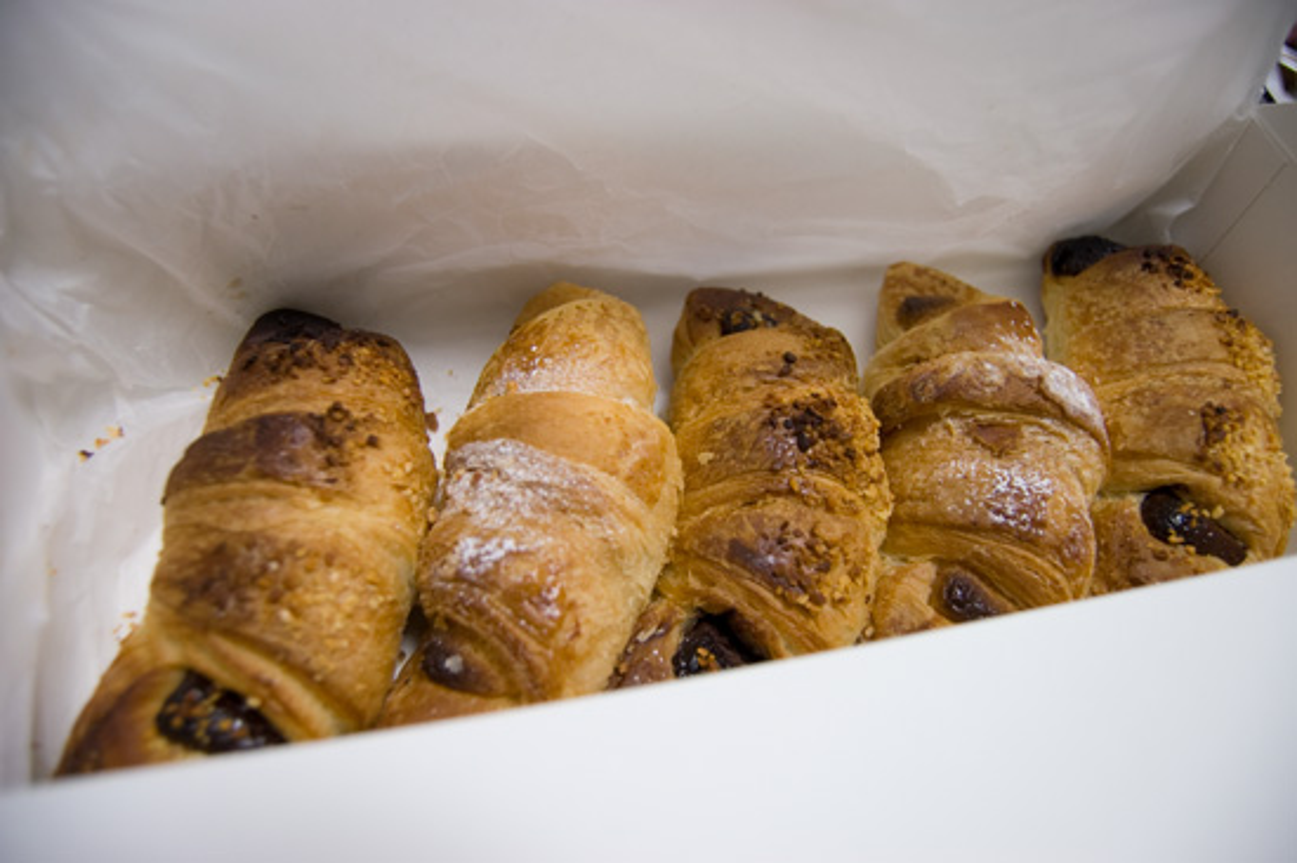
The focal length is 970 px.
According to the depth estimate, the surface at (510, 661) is 222 mm from the camera.
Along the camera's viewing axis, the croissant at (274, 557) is 222 mm out.
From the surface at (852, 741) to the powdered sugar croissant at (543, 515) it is 95 mm.
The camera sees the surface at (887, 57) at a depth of 285 mm.
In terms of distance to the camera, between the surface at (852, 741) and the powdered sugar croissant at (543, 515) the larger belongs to the powdered sugar croissant at (543, 515).
